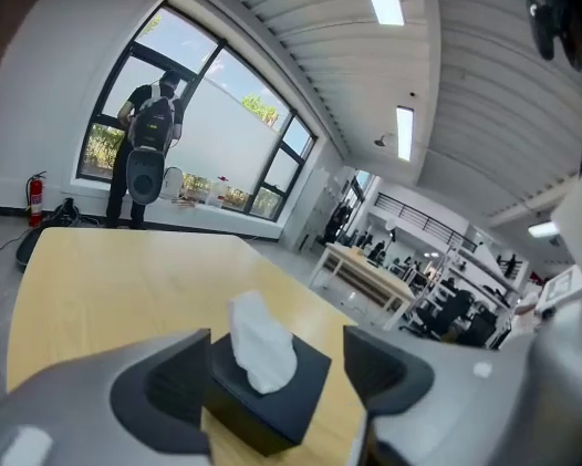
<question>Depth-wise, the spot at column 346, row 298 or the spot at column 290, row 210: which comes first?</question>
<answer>spot at column 346, row 298</answer>
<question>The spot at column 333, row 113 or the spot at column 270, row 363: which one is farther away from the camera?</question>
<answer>spot at column 333, row 113</answer>
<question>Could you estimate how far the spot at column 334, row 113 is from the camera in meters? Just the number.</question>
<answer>2.82</answer>
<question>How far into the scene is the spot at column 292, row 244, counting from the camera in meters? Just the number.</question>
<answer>3.60</answer>
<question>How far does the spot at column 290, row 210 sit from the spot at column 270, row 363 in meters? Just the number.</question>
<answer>3.64</answer>
